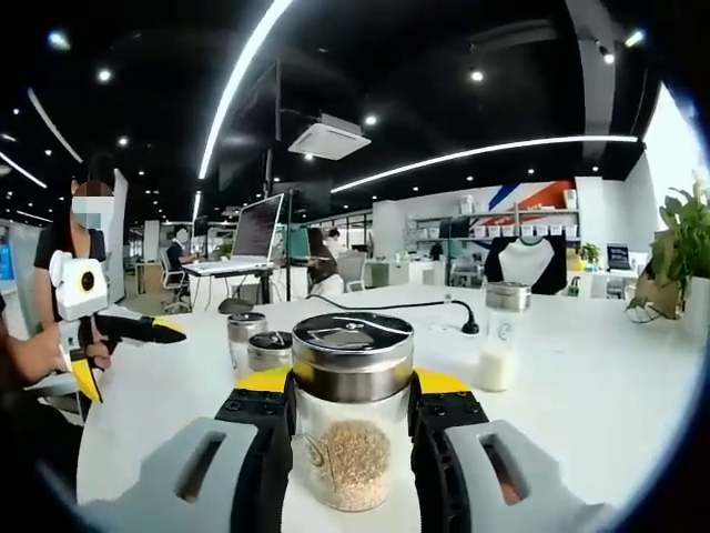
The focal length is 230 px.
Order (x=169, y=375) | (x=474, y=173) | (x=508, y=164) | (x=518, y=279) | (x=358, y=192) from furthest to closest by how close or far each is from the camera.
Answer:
(x=358, y=192) > (x=474, y=173) > (x=508, y=164) > (x=518, y=279) > (x=169, y=375)

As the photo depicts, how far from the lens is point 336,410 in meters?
0.082

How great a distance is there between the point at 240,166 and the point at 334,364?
91.2 cm

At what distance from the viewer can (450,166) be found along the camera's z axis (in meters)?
4.390

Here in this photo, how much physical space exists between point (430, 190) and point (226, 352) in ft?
19.258

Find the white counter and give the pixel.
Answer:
(621, 389)

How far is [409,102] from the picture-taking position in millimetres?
2475

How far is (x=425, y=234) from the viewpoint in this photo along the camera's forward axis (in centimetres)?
541.0

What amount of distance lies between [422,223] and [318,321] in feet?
18.826

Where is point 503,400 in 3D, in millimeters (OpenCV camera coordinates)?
(160, 142, 181)

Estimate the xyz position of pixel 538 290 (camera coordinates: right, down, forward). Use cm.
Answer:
(77.4, 10.0, 74.4)

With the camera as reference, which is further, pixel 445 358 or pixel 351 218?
pixel 351 218

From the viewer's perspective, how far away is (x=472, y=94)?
2.060 metres

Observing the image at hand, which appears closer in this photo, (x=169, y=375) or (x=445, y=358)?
(x=169, y=375)

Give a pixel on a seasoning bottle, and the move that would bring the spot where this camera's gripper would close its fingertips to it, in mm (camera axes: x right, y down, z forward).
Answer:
[353, 411], offset (-11, 3, -46)

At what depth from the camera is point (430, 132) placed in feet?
10.415

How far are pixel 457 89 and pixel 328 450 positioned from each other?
323.3cm

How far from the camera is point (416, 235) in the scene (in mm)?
5533

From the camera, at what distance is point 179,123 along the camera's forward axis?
2315 mm
